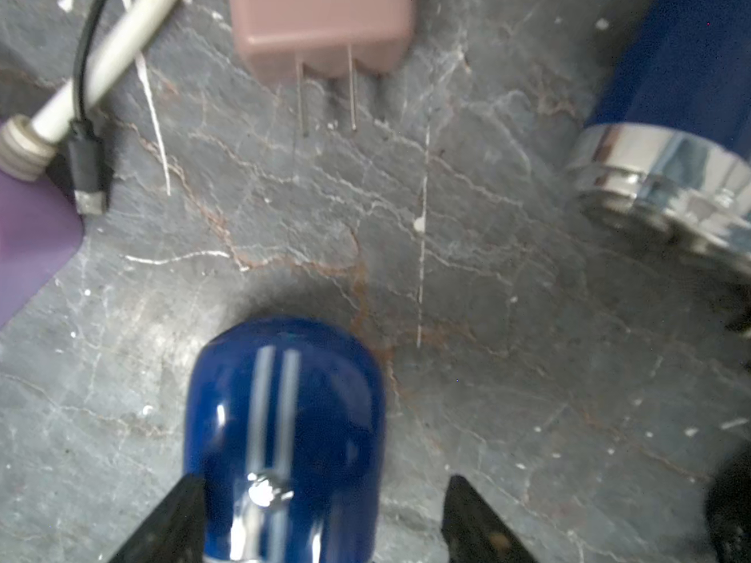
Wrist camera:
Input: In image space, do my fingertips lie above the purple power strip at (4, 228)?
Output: no
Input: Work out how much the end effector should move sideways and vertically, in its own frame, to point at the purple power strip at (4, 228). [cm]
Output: 7.9 to the left, then 5.5 up
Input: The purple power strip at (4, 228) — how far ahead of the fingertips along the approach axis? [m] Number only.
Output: 0.024
